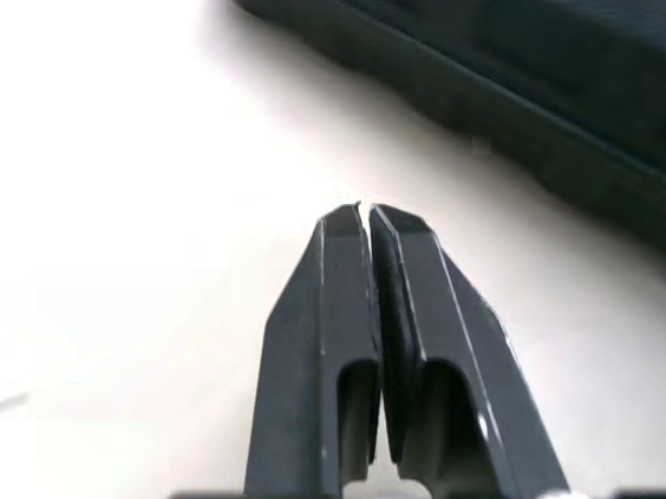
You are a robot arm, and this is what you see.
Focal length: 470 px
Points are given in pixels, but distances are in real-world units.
Based on this photo, what's the distance between the spot at (487, 345) and the spot at (618, 242)? Round it. I'd say 3 inches.
From the camera, how far is the spot at (529, 409)? Round it. Approximately 2 inches.
How much is the distance from the spot at (15, 405) to the spot at (529, 409)? Round it. 4 inches
I'm trying to figure out if the spot at (618, 242) or the spot at (487, 345) is closer to the camera. Which? the spot at (487, 345)
Depth to the spot at (15, 405), please. Round it. I'd estimate 4 inches.
Estimate the distance from the camera to the spot at (344, 241). Round it. I'd say 3 inches.
